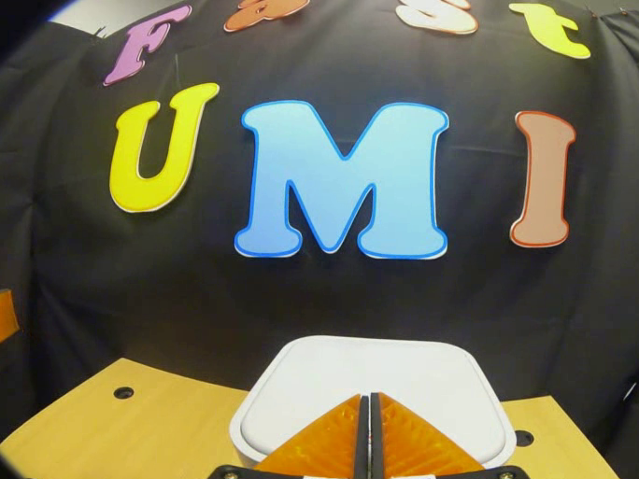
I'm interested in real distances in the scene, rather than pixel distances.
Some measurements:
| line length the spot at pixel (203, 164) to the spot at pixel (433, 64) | 45.4 cm |
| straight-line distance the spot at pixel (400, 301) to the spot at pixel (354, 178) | 23.3 cm |
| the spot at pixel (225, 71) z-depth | 49.4 cm |
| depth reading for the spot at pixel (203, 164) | 49.3 cm |
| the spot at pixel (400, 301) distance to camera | 46.2 cm |
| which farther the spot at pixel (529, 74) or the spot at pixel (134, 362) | The spot at pixel (134, 362) |
